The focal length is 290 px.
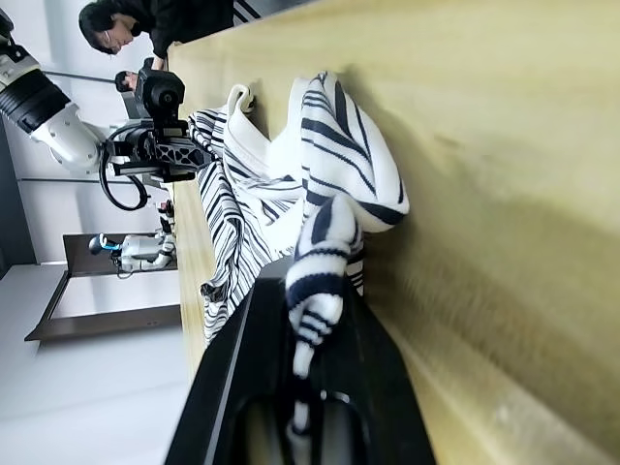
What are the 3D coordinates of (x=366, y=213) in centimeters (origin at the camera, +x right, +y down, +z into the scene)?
(1.5, -1.0, 8.3)

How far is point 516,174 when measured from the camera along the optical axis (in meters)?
0.062

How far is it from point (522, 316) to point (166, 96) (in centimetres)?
35.8

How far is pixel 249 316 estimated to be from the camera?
0.067 m

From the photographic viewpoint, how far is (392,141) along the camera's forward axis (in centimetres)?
8.6

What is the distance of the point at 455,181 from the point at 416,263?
0.085 feet

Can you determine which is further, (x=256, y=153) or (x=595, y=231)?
(x=256, y=153)

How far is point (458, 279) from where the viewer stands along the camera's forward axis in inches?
2.98

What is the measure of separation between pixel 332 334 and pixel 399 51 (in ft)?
0.275

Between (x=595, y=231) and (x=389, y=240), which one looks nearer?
(x=595, y=231)

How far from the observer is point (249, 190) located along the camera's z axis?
0.161m

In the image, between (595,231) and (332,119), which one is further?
(332,119)

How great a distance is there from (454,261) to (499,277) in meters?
0.012

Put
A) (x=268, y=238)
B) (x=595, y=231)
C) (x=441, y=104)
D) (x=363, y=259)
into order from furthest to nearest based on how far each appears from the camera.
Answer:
1. (x=268, y=238)
2. (x=363, y=259)
3. (x=441, y=104)
4. (x=595, y=231)

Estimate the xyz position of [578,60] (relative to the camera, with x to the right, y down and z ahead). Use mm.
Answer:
(46, -33, 50)

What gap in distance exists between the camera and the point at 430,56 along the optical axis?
78 mm

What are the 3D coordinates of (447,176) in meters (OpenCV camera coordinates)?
(0.035, -0.019, 0.077)

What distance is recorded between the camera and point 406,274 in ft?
0.302

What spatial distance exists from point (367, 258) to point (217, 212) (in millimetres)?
192

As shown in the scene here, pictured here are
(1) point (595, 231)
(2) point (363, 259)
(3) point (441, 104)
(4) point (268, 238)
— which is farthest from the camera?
(4) point (268, 238)

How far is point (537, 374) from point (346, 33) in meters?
0.124

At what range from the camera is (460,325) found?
76 millimetres

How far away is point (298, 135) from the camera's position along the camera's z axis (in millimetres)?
122
